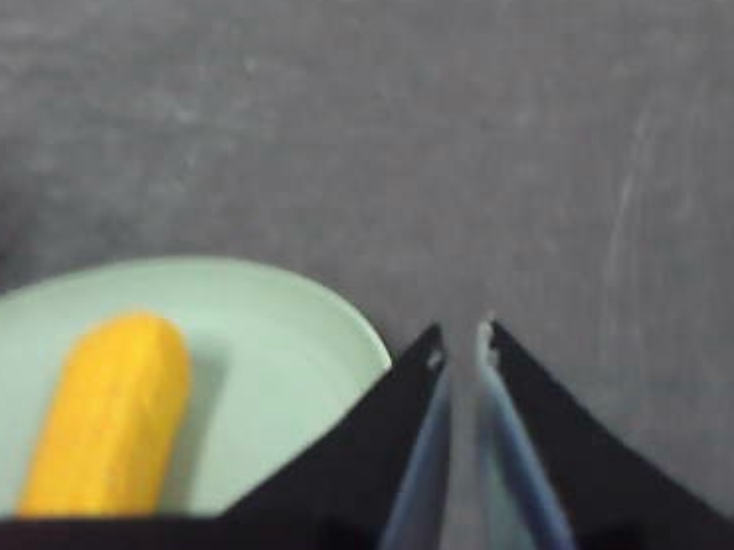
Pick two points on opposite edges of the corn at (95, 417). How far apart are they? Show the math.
Physical span ≈ 4.0 cm
Edge pixels: (51, 404), (173, 440)
Span in the image = √((173 - 51)² + (440 - 404)²) = 127 px
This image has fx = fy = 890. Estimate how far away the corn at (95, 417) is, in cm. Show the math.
Depth = focal length · physical span / span in the image = 890 · 4.0 / 127 = 28.0 cm
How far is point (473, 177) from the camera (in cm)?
48.1
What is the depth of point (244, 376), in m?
0.346
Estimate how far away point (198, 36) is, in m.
0.677
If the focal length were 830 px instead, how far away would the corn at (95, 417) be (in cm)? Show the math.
Depth = focal length · physical span / span in the image = 830 · 4.0 / 127 = 26.1 cm
